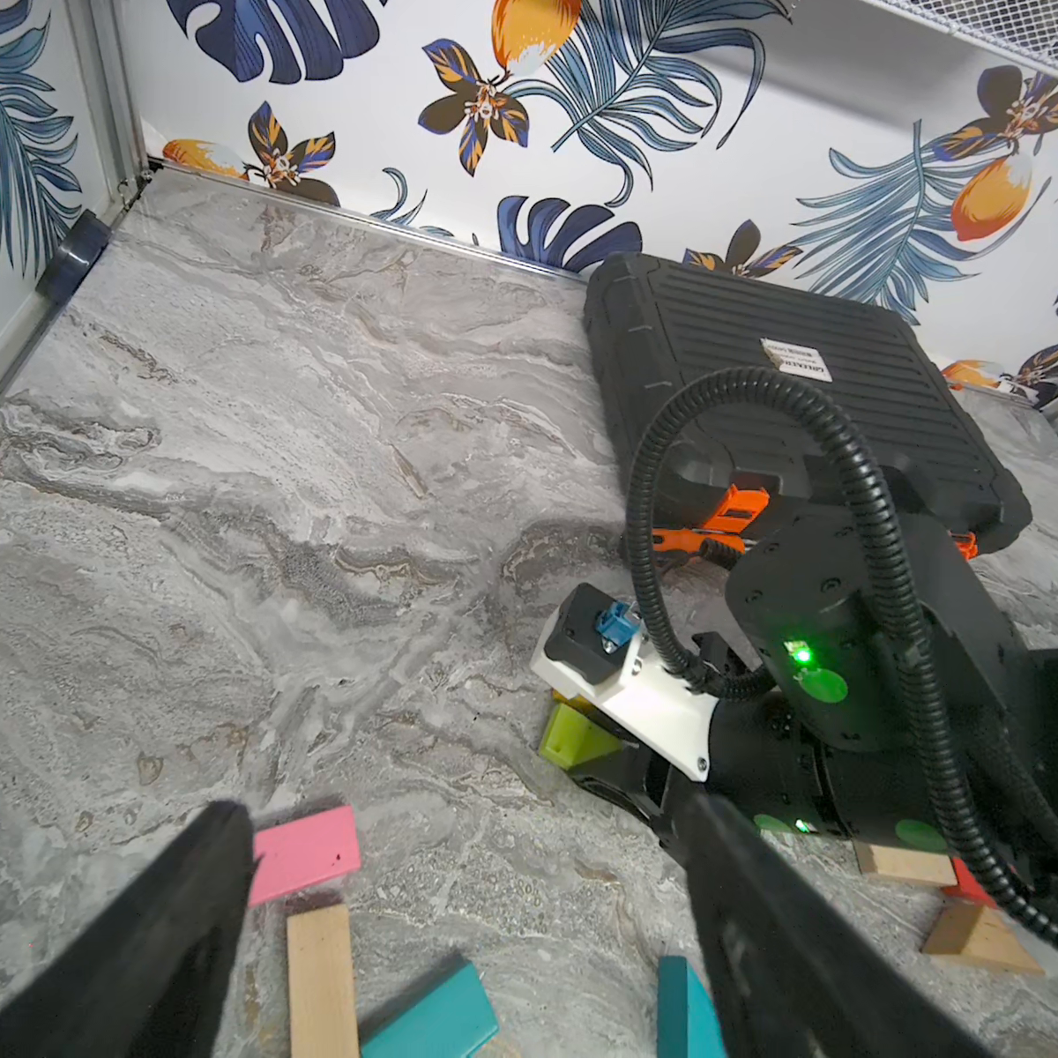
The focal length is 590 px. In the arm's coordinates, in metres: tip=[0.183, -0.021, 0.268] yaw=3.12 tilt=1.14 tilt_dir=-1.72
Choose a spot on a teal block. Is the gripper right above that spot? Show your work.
Teal block: pixel (445, 1026)
Spot straight below the gripper: (336, 933)
Offset right in the image: about 0.056 m
Offset up in the image: about -0.034 m
Image right, in the arm's axes = (cos(yaw), sin(yaw)) = (cos(3.12), sin(3.12)) = (-1.000, 0.022)
Image up, in the arm's axes = (-sin(yaw), cos(yaw)) = (-0.022, -1.000)
Move = offset right * image right + offset up * image up = 0.056 * (-1.000, 0.022) + (-0.034) * (-0.022, -1.000) = (-0.055, 0.035) m
New position = tip + move = (0.183, -0.021) + (-0.055, 0.035) = (0.128, 0.014) m
Distance to move = sqrt((-0.055)^2 + 0.035^2) = 0.065 m
Lined up (within 0.02 m)? 0.065 >= 0.02, so no
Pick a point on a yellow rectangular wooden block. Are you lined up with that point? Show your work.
Yellow rectangular wooden block: pixel (892, 868)
Spot straight below the gripper: (336, 933)
Offset right in the image: about 0.343 m
Offset up in the image: about 0.035 m
Image right, in the arm's axes = (cos(yaw), sin(yaw)) = (cos(3.12), sin(3.12)) = (-1.000, 0.022)
Image up, in the arm's axes = (-sin(yaw), cos(yaw)) = (-0.022, -1.000)
Move = offset right * image right + offset up * image up = 0.343 * (-1.000, 0.022) + 0.035 * (-0.022, -1.000) = (-0.344, -0.027) m
New position = tip + move = (0.183, -0.021) + (-0.344, -0.027) = (-0.161, -0.048) m
Distance to move = sqrt((-0.344)^2 + (-0.027)^2) = 0.345 m
Lined up (within 0.02 m)? 0.345 >= 0.02, so no
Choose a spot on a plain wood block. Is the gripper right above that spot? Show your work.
Plain wood block: pixel (322, 967)
Spot straight below the gripper: (336, 933)
Offset right in the image: about -0.005 m
Offset up in the image: about -0.013 m
Image right, in the arm's axes = (cos(yaw), sin(yaw)) = (cos(3.12), sin(3.12)) = (-1.000, 0.022)
Image up, in the arm's axes = (-sin(yaw), cos(yaw)) = (-0.022, -1.000)
Move = offset right * image right + offset up * image up = -0.005 * (-1.000, 0.022) + (-0.013) * (-0.022, -1.000) = (0.005, 0.013) m
New position = tip + move = (0.183, -0.021) + (0.005, 0.013) = (0.188, -0.008) m
Distance to move = sqrt(0.005^2 + 0.013^2) = 0.014 m
Lined up (within 0.02 m)? 0.014 < 0.02, so yes
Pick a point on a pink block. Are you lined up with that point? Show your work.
Pink block: pixel (310, 850)
Spot straight below the gripper: (336, 933)
Offset right in the image: about -0.017 m
Offset up in the image: about 0.033 m
Image right, in the arm's axes = (cos(yaw), sin(yaw)) = (cos(3.12), sin(3.12)) = (-1.000, 0.022)
Image up, in the arm's axes = (-sin(yaw), cos(yaw)) = (-0.022, -1.000)
Move = offset right * image right + offset up * image up = -0.017 * (-1.000, 0.022) + 0.033 * (-0.022, -1.000) = (0.016, -0.033) m
New position = tip + move = (0.183, -0.021) + (0.016, -0.033) = (0.199, -0.054) m
Distance to move = sqrt(0.016^2 + (-0.033)^2) = 0.037 m
Lined up (within 0.02 m)? 0.037 >= 0.02, so no
